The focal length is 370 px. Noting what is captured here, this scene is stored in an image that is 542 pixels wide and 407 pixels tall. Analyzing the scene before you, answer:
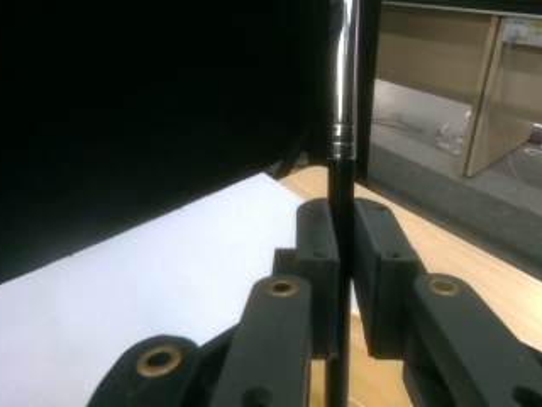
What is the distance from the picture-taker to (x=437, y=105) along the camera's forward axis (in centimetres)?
239.1

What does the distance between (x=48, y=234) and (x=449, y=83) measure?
5.300ft

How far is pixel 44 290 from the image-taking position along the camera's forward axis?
1.216 feet

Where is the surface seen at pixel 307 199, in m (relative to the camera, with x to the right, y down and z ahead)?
(0.049, -0.006, 0.480)

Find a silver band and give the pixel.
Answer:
[341,102]

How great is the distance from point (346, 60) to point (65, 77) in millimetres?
564

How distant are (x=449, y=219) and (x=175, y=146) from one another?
145.2cm

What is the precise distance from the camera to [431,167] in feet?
5.87

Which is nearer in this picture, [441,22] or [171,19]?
[171,19]

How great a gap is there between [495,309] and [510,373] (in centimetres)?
33.2

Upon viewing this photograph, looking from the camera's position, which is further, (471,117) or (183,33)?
(471,117)

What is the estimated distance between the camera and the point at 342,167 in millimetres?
82

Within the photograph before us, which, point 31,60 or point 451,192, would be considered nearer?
point 31,60

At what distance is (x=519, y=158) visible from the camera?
178.0cm

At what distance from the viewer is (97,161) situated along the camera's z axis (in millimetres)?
615

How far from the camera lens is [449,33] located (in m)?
1.49

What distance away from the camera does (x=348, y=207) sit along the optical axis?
0.285ft

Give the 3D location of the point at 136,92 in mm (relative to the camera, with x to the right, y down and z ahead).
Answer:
(-210, -175, 601)
